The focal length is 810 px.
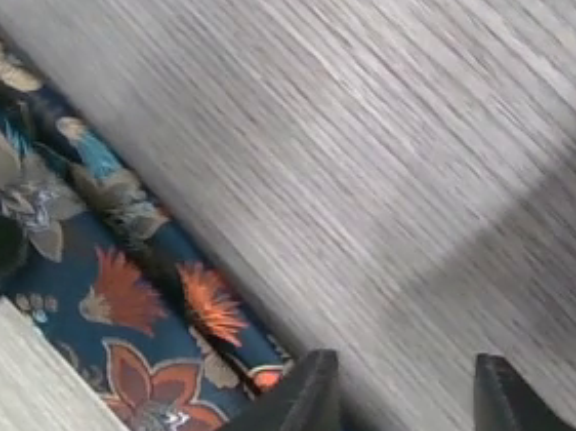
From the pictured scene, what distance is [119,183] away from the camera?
0.196m

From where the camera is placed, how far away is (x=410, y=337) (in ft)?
0.538

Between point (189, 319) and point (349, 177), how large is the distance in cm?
5.3

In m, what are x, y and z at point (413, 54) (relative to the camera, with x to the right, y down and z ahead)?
(0.023, -0.030, 0.149)

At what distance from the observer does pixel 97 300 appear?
7.69 inches

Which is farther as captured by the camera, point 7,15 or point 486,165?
point 7,15

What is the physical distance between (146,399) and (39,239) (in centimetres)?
4.6

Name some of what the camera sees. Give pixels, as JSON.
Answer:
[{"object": "tie", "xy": [148, 331]}]

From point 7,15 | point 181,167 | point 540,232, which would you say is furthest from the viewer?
point 7,15

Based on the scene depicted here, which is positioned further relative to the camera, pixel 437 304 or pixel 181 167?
pixel 181 167

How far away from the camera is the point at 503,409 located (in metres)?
0.108

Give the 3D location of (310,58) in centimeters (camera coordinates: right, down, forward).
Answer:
(0.5, -3.1, 16.3)

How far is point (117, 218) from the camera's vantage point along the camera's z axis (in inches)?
7.75

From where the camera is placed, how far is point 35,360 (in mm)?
242

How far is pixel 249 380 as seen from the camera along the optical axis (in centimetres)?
18.3

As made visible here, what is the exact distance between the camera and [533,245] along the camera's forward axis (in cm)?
14.3

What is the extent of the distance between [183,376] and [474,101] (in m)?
0.091

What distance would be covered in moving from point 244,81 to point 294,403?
0.266ft
